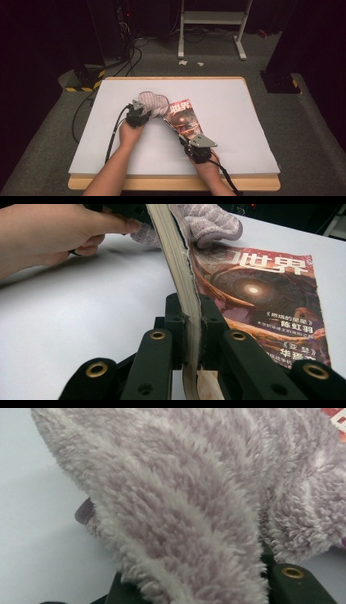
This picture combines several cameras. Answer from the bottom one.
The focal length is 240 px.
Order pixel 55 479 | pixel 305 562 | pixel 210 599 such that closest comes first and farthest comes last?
pixel 210 599 → pixel 305 562 → pixel 55 479

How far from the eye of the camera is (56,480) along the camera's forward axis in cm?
17.7

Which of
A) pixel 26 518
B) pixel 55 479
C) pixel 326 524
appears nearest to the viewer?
pixel 326 524

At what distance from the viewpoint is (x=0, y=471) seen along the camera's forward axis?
184mm

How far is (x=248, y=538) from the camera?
0.219 ft

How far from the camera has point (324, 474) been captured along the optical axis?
0.086 meters

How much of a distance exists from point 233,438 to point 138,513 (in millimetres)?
32

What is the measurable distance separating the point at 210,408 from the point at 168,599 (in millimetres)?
50

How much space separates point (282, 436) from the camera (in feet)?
0.271

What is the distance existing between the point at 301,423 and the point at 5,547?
163mm

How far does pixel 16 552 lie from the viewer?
0.139 meters

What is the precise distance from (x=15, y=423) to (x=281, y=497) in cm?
23.9

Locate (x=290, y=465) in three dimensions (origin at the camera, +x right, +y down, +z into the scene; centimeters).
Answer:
(4.2, -1.4, 8.6)

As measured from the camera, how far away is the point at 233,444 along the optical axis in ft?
0.216

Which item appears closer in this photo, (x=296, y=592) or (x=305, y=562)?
(x=296, y=592)

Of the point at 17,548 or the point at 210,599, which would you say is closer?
the point at 210,599

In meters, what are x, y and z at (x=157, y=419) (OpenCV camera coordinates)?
(-0.004, -0.022, 0.063)

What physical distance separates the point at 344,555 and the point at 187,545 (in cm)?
12.0

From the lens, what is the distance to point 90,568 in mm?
132

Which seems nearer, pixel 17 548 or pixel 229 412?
pixel 229 412

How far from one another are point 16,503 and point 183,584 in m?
0.150

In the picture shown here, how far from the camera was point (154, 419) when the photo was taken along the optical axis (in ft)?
0.208

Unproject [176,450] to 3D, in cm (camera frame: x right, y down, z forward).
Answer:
(0.1, -1.4, 6.2)
